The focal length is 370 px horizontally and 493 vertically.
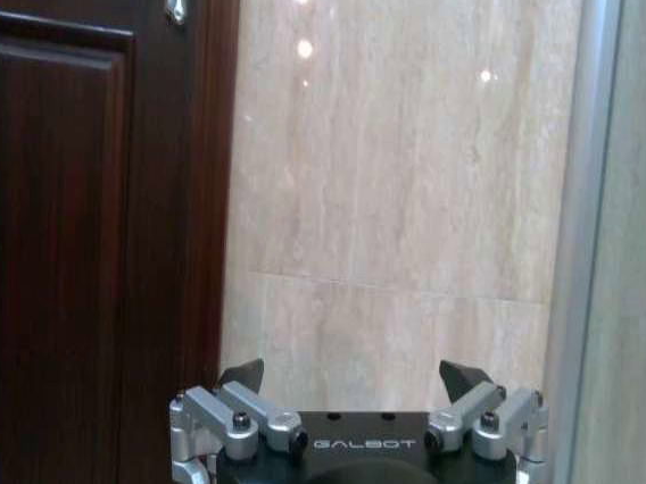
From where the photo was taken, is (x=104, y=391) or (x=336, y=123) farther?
(x=104, y=391)

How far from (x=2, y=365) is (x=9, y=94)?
33.5 centimetres

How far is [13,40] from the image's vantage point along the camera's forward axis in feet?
1.978

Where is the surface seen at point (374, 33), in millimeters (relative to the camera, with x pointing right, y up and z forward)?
(76, 227, 535)

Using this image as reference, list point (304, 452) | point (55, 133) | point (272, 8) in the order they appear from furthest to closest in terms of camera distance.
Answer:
point (55, 133), point (272, 8), point (304, 452)

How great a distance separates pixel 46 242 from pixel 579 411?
87.7 cm

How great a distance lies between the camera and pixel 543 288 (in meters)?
0.573

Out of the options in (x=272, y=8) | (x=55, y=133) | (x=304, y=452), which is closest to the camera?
(x=304, y=452)

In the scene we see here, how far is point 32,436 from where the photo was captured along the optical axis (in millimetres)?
641

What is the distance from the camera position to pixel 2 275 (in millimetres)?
622

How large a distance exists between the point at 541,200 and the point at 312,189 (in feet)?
1.183

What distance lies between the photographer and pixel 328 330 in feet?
1.805

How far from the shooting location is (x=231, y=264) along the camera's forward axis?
1.763 ft

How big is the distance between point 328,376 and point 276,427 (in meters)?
0.439

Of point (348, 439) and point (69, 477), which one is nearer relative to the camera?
point (348, 439)

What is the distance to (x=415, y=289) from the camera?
1.829 feet

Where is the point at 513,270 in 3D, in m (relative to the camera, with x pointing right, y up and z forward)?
(0.301, -0.034, 0.569)

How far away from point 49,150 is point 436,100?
24.45 inches

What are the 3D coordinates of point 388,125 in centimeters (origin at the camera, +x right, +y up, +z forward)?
(9.8, 12.9, 54.3)

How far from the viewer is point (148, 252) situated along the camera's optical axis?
2.067ft

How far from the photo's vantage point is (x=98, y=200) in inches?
24.51

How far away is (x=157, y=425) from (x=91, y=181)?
331 millimetres

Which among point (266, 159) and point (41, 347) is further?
point (41, 347)
